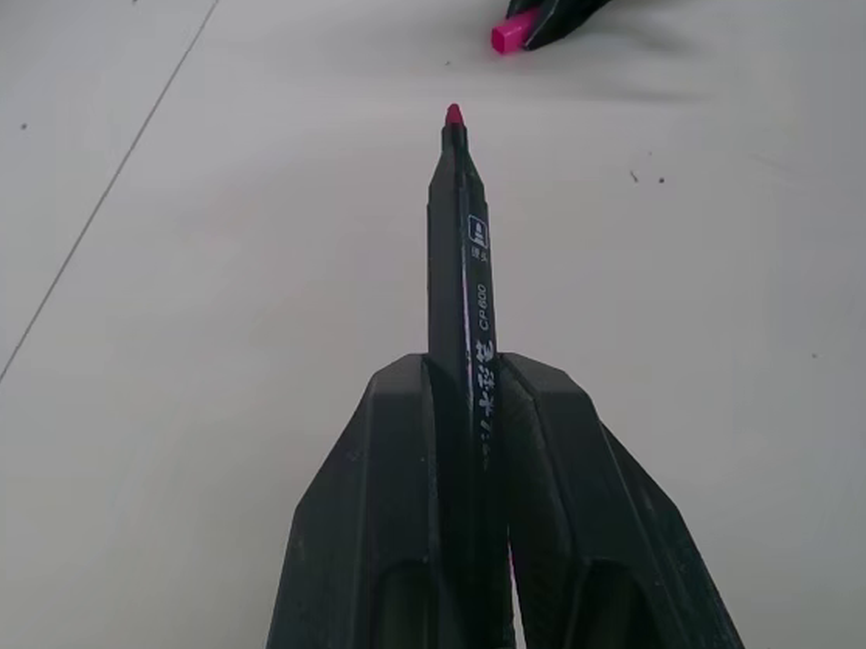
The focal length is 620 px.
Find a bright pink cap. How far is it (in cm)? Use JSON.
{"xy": [508, 36], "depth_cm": 24.6}
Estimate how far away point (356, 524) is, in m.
0.061
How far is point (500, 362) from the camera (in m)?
0.093
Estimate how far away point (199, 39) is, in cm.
32.6
